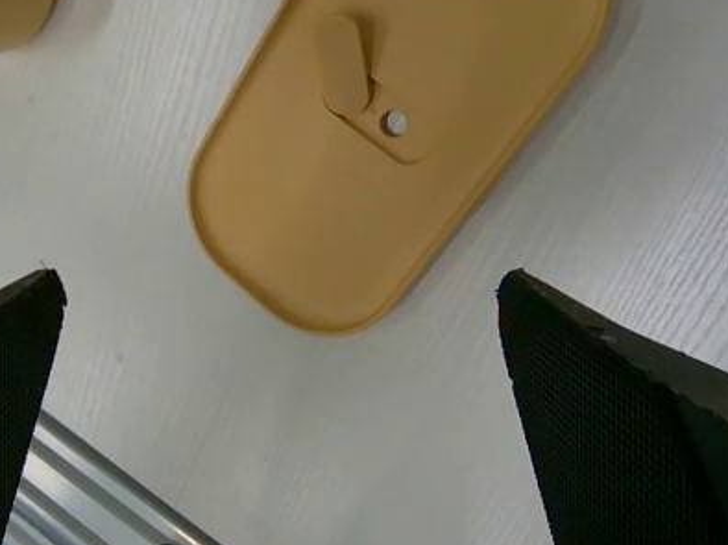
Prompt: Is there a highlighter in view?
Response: No

Prompt: Find the lid and give the pixel. Not visible? Then just say 'skip'.
Response: (405, 89)

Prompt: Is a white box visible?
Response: No

